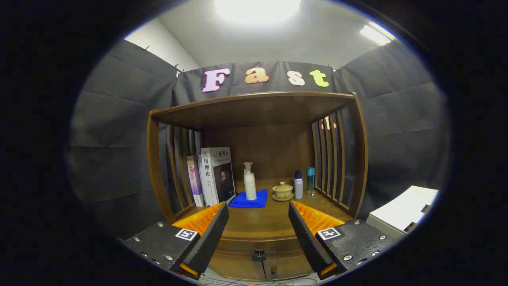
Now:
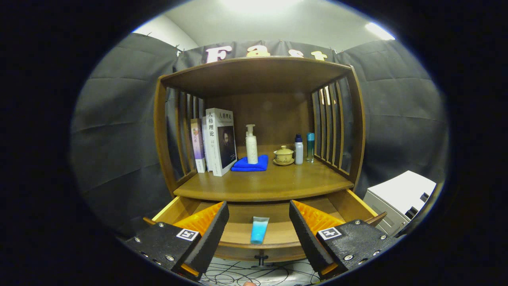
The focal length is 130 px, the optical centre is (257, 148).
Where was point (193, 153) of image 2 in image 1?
[191, 189]
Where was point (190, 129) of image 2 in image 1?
[187, 165]
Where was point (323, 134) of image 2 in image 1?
[324, 166]
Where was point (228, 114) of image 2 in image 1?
[224, 152]
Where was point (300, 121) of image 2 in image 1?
[299, 154]
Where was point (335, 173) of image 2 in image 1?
[335, 207]
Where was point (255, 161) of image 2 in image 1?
[254, 197]
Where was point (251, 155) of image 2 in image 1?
[249, 192]
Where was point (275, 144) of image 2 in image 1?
[274, 179]
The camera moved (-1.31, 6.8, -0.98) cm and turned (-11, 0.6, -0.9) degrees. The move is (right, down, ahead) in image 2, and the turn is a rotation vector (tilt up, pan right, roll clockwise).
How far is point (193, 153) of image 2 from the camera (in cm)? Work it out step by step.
In image 1: (191, 189)
Lens distortion: too large to triangulate
Estimated depth ≈ 46.5 cm
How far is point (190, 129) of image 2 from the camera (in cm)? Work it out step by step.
In image 1: (187, 165)
Lens distortion: too large to triangulate
Estimated depth ≈ 44.0 cm
